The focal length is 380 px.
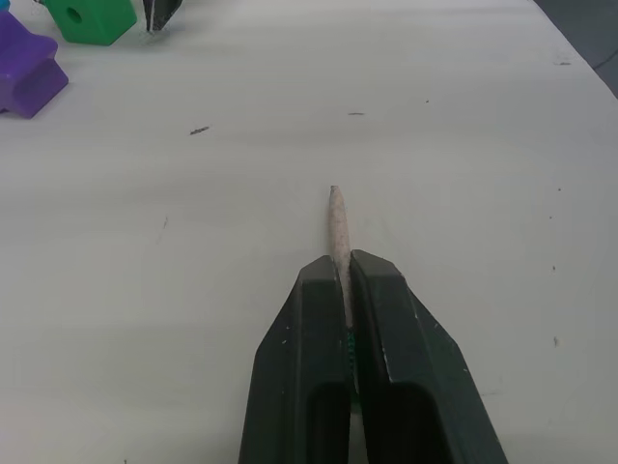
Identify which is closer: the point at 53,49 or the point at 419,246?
the point at 419,246

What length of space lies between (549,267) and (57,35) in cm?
25.4

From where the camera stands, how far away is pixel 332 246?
107mm

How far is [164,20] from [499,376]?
0.208 meters

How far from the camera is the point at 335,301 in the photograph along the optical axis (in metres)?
0.072

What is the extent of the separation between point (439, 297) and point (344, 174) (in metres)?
0.051

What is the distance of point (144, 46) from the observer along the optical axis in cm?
19.7

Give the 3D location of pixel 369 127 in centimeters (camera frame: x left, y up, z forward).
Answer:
(-2.4, 3.9, 14.5)

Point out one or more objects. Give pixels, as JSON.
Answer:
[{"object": "lace", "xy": [337, 227]}]

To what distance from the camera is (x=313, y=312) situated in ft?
0.225

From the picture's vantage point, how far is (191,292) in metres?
0.105

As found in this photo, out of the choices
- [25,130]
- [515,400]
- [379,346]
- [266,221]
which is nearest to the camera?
[379,346]

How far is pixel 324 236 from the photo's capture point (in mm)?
113

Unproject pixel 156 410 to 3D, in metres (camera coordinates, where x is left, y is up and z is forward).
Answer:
(0.034, -0.041, 0.087)

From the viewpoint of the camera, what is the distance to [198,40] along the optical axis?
0.198 meters

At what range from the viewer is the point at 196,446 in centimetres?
8.2

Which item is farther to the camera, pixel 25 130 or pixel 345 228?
pixel 25 130
